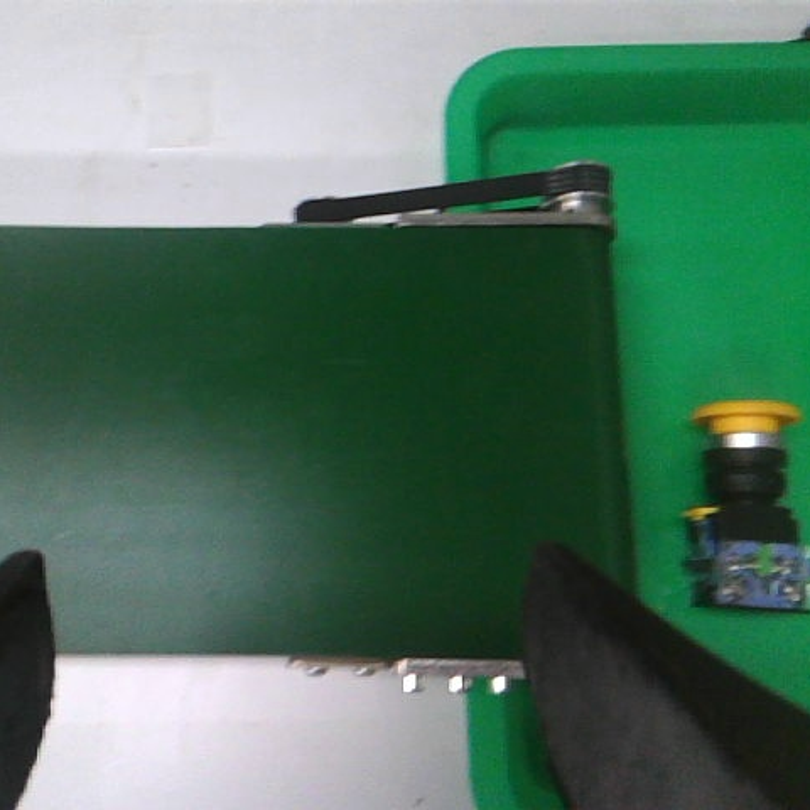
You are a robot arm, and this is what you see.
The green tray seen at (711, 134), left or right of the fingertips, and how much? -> right by 192 mm
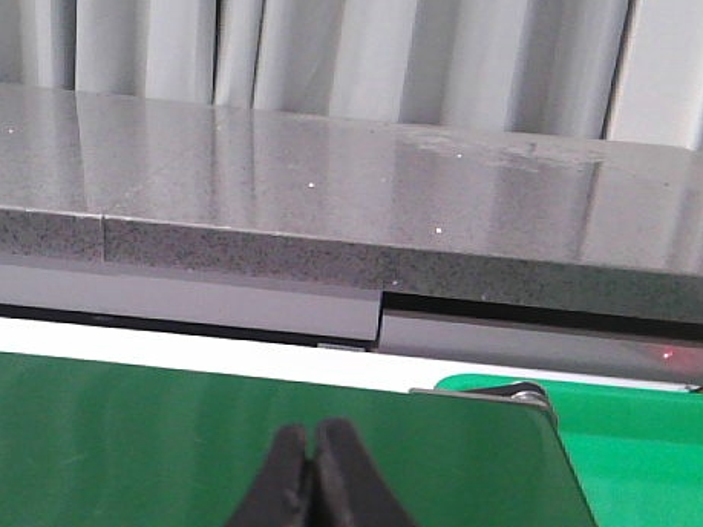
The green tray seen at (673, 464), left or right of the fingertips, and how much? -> right by 227 mm
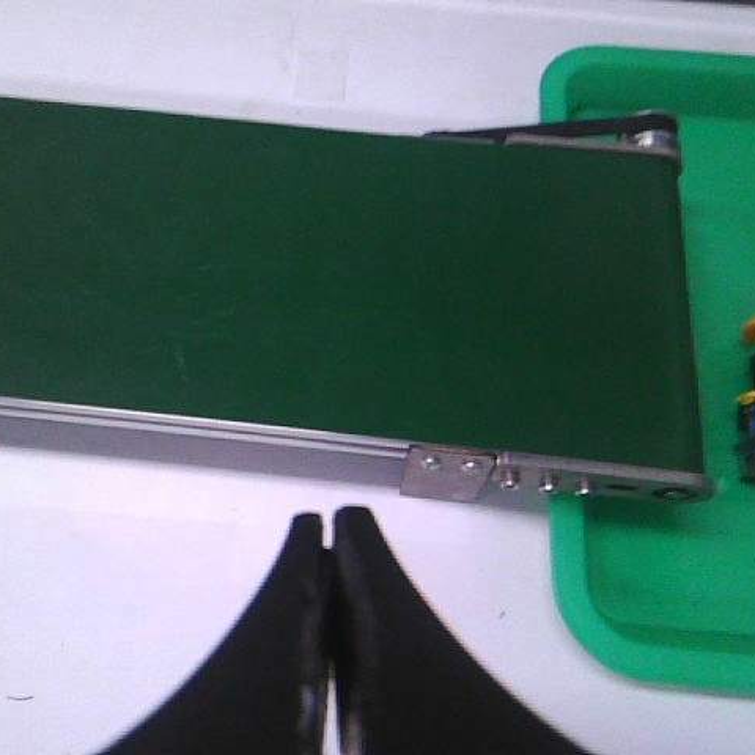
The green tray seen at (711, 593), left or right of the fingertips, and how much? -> right by 158 mm
